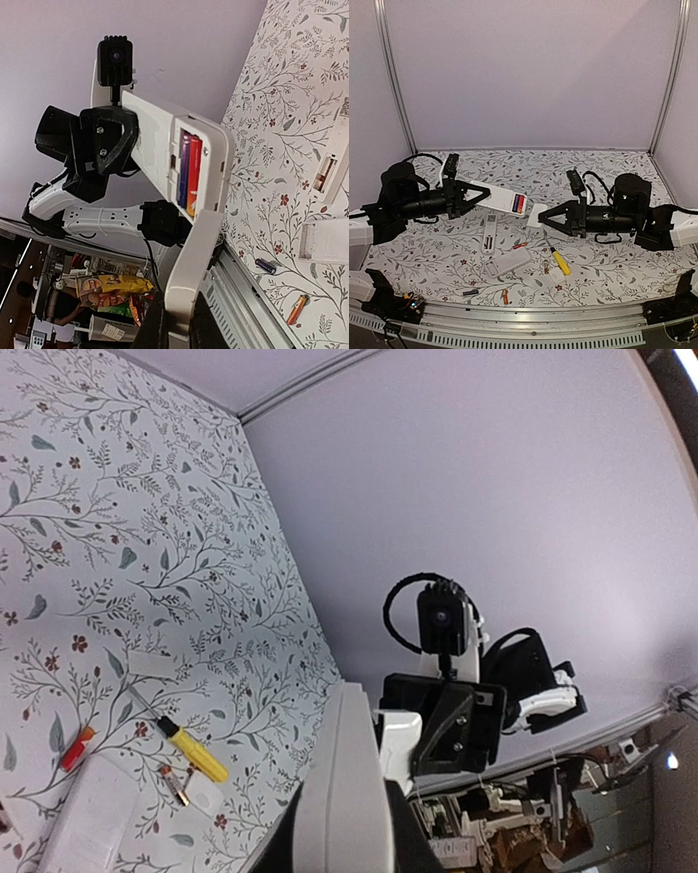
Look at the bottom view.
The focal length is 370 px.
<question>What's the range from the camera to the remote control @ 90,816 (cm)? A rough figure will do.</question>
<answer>Looks like 20 cm.</answer>
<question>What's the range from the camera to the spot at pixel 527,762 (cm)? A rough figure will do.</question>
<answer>Looks like 74 cm.</answer>
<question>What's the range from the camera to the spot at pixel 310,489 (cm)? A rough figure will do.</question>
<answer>Looks like 81 cm.</answer>
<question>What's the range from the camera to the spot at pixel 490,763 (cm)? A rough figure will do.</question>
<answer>Looks like 26 cm.</answer>
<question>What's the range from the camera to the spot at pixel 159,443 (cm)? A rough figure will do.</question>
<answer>Looks like 46 cm.</answer>
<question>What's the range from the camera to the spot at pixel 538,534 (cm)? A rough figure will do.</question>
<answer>Looks like 70 cm.</answer>
